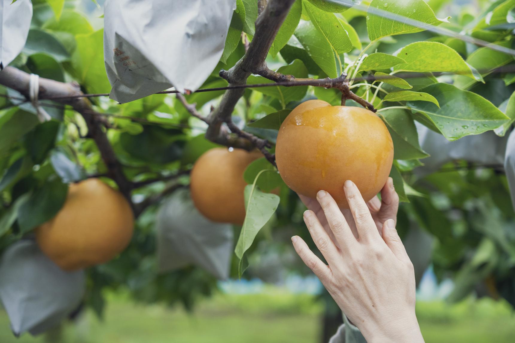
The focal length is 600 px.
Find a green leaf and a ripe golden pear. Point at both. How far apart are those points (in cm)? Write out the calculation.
Green leaf: at (255, 215), depth ≈ 54.2 cm
Ripe golden pear: at (333, 150), depth ≈ 50.0 cm
Offset across the image ≈ 8.6 cm
Depth offset = 54.2 - 50.0 = 4.2 cm
Straight-line distance = √(offset across the image² + depth offset²) = √(8.6² + 4.2²) = 9.6 cm
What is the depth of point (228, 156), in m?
0.748
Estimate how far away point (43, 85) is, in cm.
65.6
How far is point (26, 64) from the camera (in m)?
0.705
